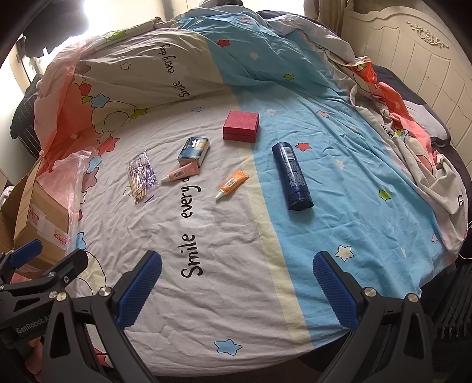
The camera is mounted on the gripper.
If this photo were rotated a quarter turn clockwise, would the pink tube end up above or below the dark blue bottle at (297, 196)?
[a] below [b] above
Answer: b
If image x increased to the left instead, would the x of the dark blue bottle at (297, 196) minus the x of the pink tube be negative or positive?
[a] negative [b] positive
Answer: a
